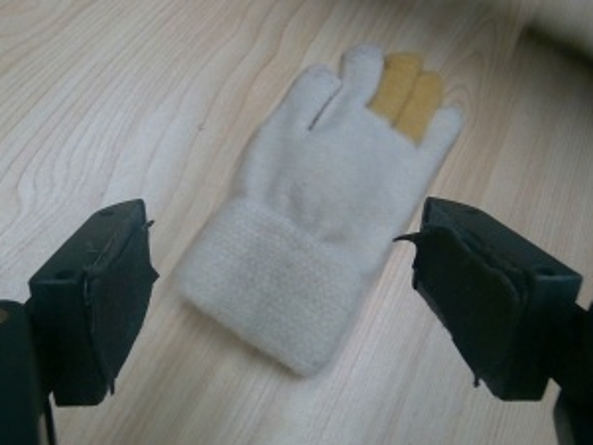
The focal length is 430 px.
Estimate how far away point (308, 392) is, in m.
0.186
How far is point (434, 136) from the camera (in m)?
0.250
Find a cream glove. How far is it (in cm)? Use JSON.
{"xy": [280, 268], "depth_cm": 18.6}
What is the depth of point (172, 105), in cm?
22.9
